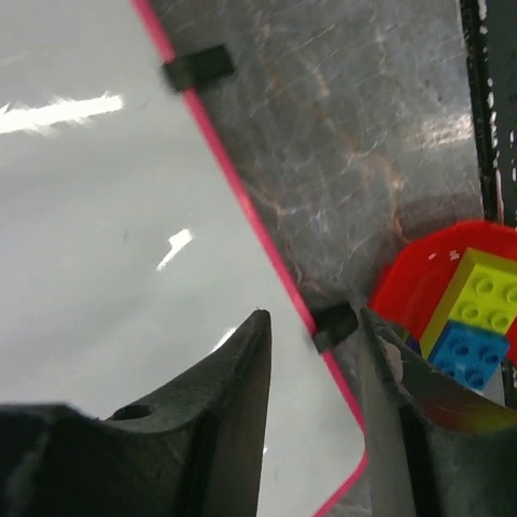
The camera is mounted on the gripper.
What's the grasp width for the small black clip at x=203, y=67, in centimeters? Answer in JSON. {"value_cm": 1.5}
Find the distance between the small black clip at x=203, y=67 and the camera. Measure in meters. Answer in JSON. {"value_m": 0.203}
